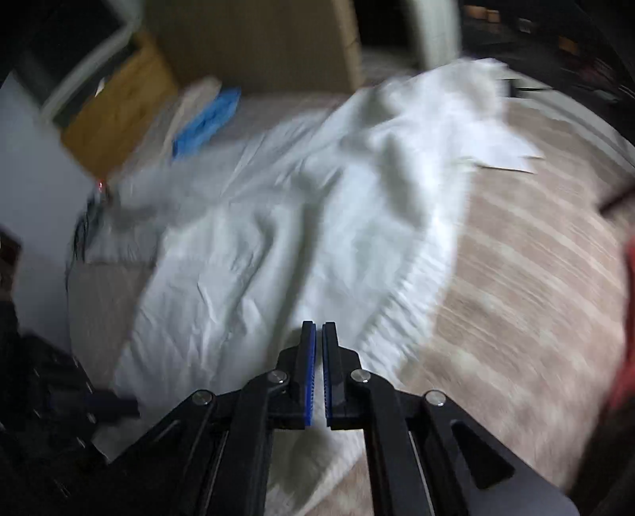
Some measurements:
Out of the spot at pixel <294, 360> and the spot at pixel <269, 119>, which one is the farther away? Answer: The spot at pixel <269, 119>.
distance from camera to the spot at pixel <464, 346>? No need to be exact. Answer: 14 centimetres.
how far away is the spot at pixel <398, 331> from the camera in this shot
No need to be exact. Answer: 14 centimetres.
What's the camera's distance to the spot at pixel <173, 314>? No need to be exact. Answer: 18 centimetres.
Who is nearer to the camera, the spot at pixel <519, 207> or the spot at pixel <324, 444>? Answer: The spot at pixel <324, 444>.
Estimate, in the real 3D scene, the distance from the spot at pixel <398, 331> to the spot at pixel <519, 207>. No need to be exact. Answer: 16 centimetres.
